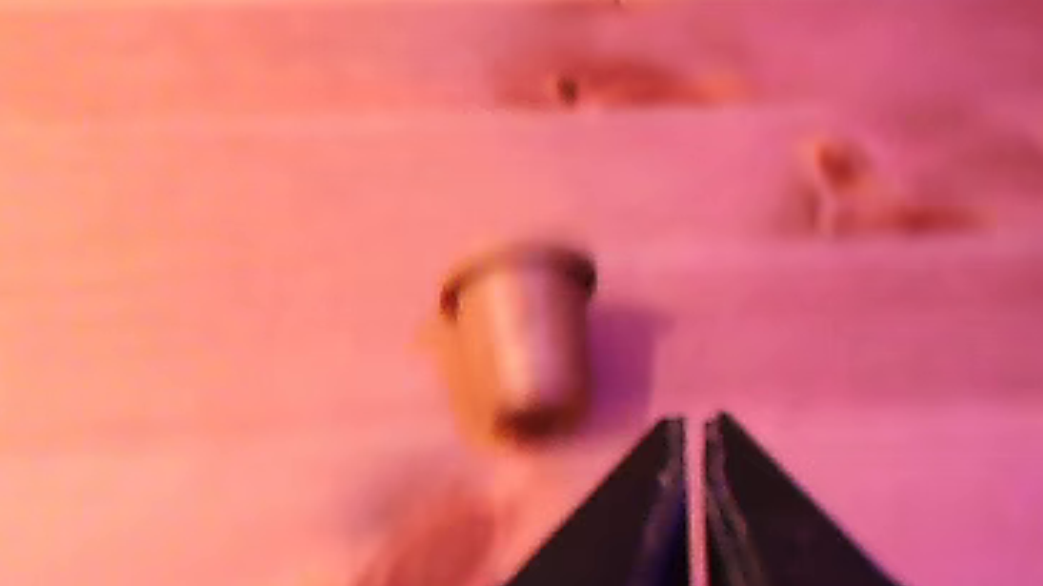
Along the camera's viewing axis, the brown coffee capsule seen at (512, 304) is 23.5cm out.
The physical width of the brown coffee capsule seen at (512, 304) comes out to 2.4cm.
